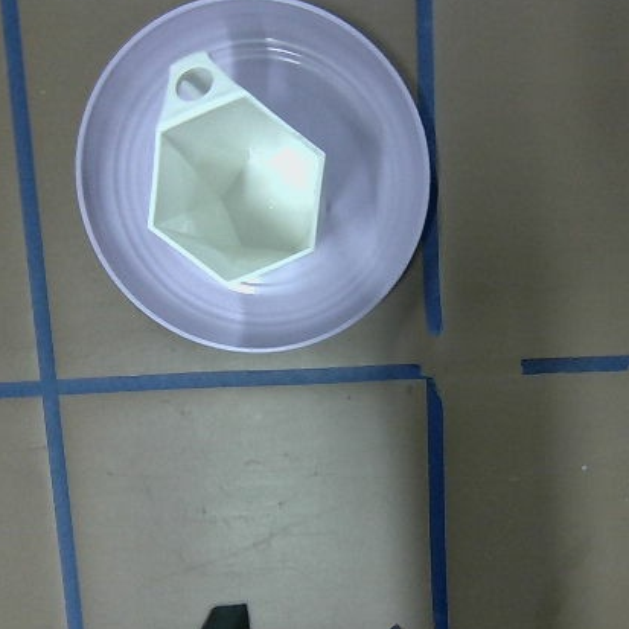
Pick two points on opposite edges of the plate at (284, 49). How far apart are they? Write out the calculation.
Actual span ≈ 20.1 cm
Edge pixels: (76, 172), (428, 172)
Span in pixels = 428 − 76 = 352 px
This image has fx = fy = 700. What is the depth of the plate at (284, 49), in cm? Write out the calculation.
Depth = focal length × actual span / span in pixels = 700 × 20.1 / 352 = 40.0 cm
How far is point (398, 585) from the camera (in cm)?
46.8
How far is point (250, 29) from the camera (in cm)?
40.2
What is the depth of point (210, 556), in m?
0.460
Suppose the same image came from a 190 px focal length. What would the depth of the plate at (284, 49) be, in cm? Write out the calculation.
Depth = focal length × actual span / span in pixels = 190 × 20.1 / 352 = 10.8 cm
